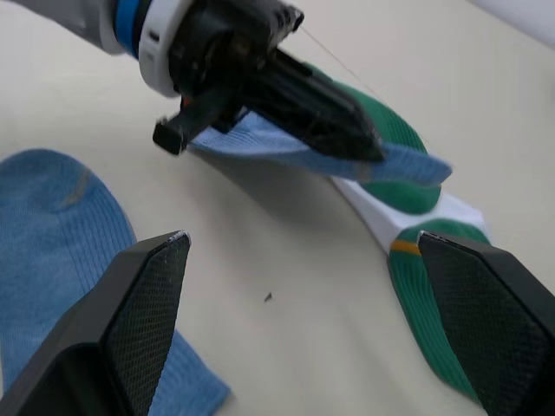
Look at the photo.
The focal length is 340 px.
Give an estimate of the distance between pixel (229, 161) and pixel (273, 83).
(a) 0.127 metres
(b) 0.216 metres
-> a
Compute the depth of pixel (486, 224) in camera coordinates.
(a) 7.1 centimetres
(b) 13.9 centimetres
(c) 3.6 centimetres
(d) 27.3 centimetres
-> d
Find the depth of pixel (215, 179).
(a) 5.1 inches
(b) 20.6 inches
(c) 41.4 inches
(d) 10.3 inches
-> d
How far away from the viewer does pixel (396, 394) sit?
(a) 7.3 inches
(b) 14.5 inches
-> a
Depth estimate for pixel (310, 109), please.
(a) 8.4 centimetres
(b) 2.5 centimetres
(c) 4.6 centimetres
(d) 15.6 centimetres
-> d
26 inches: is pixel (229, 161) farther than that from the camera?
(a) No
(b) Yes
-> a
